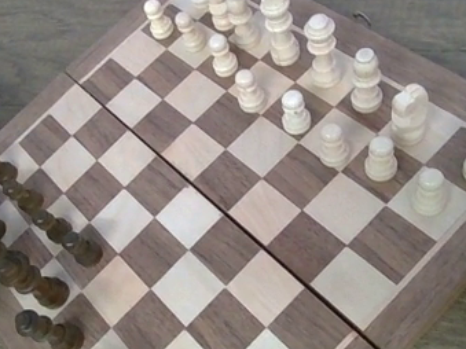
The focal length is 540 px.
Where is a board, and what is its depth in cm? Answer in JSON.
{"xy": [388, 264], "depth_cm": 26.1}
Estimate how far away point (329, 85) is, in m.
0.31
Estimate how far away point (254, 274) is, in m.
0.28
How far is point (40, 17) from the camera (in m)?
0.47
